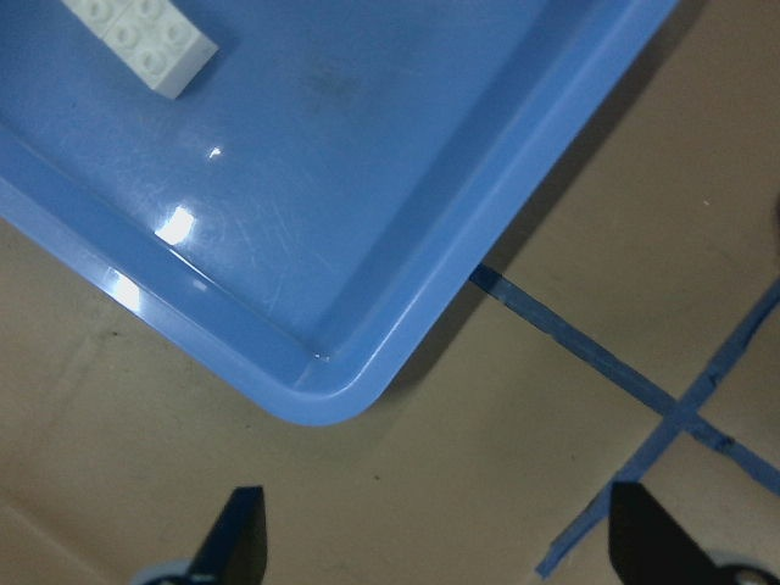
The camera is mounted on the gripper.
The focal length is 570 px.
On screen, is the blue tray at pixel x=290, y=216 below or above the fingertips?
above
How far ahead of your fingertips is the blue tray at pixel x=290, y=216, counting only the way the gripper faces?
123 mm
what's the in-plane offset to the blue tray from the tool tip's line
left by 61 mm, up by 81 mm
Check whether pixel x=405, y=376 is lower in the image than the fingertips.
no
